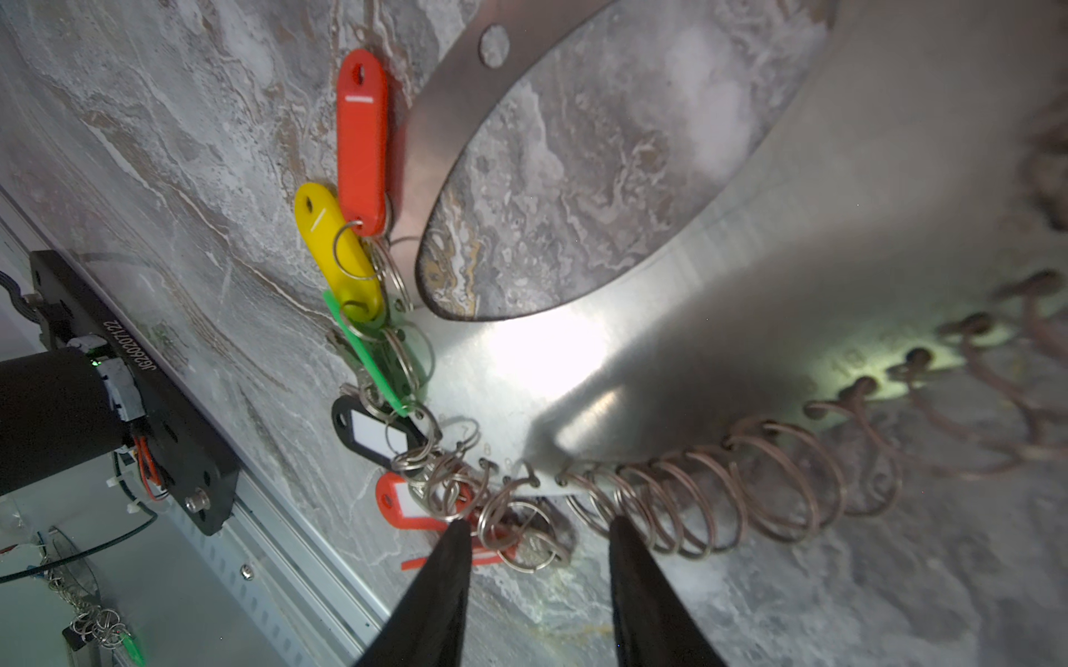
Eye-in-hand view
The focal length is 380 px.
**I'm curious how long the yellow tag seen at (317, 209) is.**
5.1cm

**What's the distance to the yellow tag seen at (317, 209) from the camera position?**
12.7cm

